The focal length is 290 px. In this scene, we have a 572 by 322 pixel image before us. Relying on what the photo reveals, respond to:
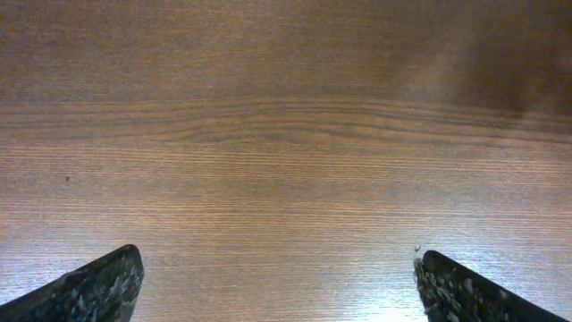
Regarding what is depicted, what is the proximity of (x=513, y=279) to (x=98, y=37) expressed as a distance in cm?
44.6

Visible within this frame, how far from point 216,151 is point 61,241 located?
15.2cm

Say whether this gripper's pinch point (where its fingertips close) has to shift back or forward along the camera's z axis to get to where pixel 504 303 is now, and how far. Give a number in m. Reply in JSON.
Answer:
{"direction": "back", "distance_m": 0.032}

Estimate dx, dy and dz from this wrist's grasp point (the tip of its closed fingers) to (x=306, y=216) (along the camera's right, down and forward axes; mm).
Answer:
(18, 16, 168)

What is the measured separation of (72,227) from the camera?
0.247m

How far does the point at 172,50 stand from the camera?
25.6 centimetres

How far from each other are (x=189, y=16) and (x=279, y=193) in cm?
17.8

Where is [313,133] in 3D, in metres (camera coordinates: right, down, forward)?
(0.024, -0.025, 0.265)

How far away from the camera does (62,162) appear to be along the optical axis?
0.809ft

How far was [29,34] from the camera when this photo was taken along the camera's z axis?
0.810 ft

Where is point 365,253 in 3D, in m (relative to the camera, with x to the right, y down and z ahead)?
(0.072, 0.085, 0.267)

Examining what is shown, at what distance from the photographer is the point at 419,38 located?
0.904 feet

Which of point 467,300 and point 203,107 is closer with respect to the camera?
point 467,300

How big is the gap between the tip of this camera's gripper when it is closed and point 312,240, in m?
0.174

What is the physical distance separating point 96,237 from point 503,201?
377mm

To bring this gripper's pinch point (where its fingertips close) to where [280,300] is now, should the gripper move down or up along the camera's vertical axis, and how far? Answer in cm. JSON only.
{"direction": "down", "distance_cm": 9.2}

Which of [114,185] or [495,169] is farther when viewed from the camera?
[495,169]

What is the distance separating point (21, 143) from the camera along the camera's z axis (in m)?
0.244

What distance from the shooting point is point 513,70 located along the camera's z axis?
11.12 inches

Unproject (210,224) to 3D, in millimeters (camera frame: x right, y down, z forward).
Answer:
(-67, 55, 256)

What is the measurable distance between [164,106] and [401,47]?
0.226 meters

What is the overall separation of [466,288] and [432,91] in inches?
9.54

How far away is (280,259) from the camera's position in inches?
10.27

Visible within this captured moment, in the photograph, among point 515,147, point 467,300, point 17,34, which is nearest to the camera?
point 467,300

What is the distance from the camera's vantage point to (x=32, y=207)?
24.4cm

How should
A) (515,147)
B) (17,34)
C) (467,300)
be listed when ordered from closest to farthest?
(467,300) → (17,34) → (515,147)
